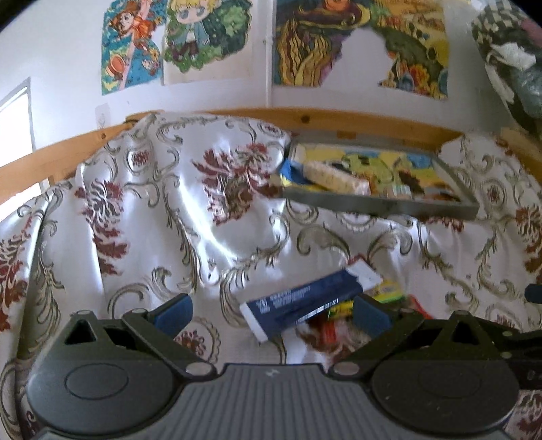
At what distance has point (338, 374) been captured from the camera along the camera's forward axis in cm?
5.6

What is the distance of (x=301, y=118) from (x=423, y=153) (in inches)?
12.65

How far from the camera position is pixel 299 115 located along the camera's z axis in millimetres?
565

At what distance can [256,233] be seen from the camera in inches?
13.24

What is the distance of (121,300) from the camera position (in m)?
0.216

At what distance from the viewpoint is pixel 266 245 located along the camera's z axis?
334 millimetres

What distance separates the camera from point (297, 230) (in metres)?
0.333

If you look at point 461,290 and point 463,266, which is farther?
point 463,266

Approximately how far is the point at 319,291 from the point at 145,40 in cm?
81.6

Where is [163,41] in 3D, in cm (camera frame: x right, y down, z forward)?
(-32.2, -56.3, 51.5)

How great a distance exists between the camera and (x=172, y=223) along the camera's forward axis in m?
0.313

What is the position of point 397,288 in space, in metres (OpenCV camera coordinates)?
(0.151, 0.066, 0.276)

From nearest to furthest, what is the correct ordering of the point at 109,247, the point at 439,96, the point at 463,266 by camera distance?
the point at 109,247
the point at 463,266
the point at 439,96

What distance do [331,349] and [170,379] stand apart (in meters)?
0.222

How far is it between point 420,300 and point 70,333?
0.354 meters

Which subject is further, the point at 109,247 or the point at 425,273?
the point at 425,273

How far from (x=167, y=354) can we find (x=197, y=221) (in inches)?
10.66

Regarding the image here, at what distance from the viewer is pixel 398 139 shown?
0.571m

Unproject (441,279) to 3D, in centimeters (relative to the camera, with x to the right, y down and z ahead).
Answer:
(24.9, 6.6, 30.9)

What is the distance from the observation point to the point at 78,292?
0.562ft

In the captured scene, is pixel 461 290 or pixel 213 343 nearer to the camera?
pixel 213 343

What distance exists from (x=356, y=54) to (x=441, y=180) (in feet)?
1.323

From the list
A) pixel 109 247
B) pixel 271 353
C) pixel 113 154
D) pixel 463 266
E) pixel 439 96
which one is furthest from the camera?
pixel 439 96
